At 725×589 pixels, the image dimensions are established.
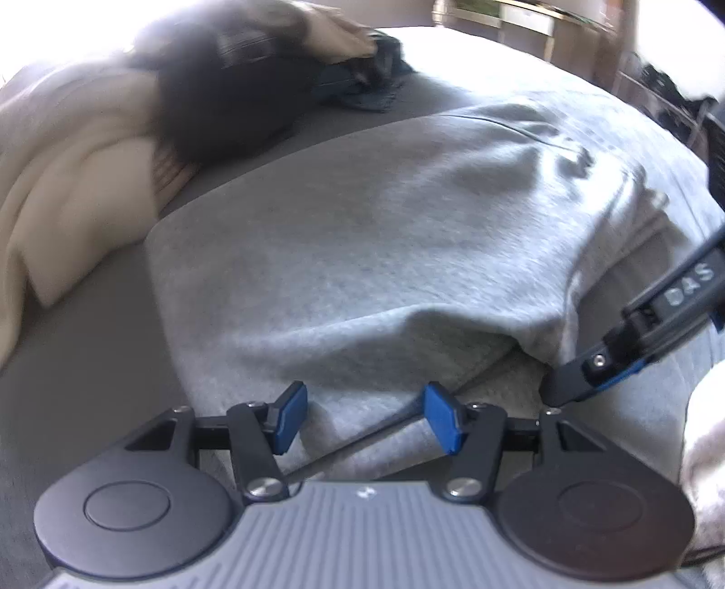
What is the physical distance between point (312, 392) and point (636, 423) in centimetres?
20.9

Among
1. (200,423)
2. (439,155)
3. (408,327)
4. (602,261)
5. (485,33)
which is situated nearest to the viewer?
(200,423)

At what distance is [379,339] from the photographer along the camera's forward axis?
0.571 feet

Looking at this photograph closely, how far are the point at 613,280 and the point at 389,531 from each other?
28.1 centimetres

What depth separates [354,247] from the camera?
23.5 centimetres

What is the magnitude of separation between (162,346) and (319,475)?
0.150 metres

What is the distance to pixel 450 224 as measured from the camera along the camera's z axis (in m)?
0.242

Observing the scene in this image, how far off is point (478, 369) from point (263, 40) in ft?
1.236

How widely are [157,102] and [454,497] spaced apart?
412 millimetres

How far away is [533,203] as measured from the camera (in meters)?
0.256

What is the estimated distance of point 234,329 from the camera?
0.199 m

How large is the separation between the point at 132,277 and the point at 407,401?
0.836 feet

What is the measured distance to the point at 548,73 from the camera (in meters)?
0.584

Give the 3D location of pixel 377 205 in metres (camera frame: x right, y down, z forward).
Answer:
(0.009, -0.084, 0.252)

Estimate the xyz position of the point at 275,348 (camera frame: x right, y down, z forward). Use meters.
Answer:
(-0.050, 0.018, 0.185)

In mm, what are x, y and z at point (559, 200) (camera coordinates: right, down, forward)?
(170, -102, 254)

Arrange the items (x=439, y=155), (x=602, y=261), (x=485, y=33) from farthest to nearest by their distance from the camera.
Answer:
(x=485, y=33), (x=439, y=155), (x=602, y=261)

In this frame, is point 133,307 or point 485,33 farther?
point 485,33

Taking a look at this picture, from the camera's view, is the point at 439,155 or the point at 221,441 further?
the point at 439,155

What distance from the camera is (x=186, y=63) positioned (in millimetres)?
237

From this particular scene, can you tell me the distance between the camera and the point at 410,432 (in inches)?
6.02

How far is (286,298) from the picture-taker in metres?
0.213
